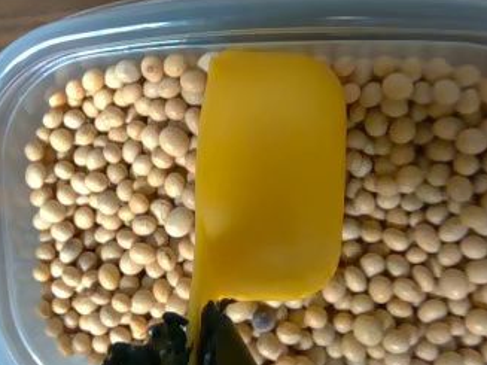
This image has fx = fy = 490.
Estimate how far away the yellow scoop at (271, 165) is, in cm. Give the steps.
Real size ≈ 5.8 cm
Edge pixels: (264, 299), (277, 54)
Apparent size = √((277 - 264)² + (299 - 54)²) = 245 px
Distance from the camera = focal length · real size / apparent size = 490 · 5.8 / 245 = 11.6 cm
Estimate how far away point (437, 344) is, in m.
0.131
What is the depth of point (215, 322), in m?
0.085
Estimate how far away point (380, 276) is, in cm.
13.3
